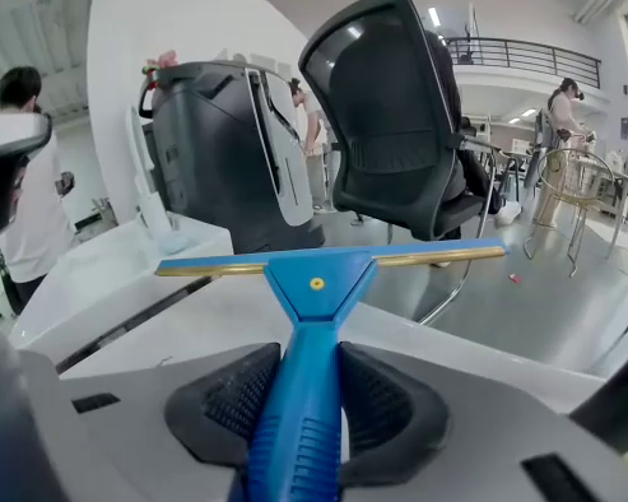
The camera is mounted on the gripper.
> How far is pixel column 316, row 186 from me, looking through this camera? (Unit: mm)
Depth: 2306 millimetres.
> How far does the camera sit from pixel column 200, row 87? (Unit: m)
0.523 metres.
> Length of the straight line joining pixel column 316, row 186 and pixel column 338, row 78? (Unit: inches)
Somewhere around 73.0 inches.
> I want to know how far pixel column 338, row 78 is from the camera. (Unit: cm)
Pixel column 338, row 78 sits about 47.1 centimetres away.
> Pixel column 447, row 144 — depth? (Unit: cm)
39.9 centimetres or so.
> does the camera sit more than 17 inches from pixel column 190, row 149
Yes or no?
yes
